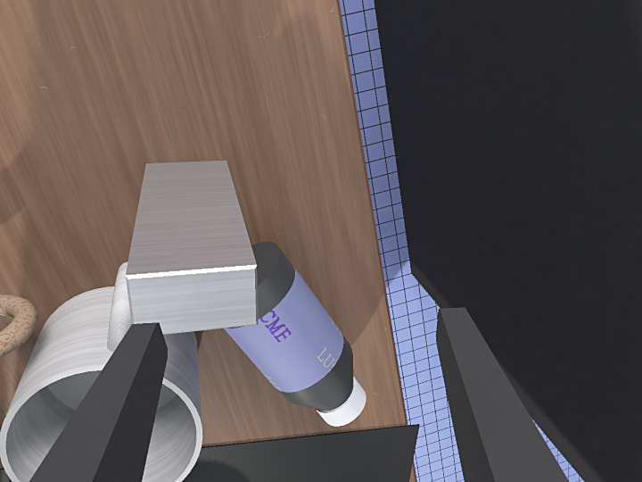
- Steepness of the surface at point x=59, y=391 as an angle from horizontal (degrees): 1
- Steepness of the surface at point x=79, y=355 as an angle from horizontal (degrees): 90
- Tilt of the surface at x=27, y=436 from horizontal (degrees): 90
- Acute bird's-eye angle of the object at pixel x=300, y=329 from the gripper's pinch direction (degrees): 63
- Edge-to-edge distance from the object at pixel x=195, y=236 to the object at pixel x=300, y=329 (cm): 3
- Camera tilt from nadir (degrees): 27
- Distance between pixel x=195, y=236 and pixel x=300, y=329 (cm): 11
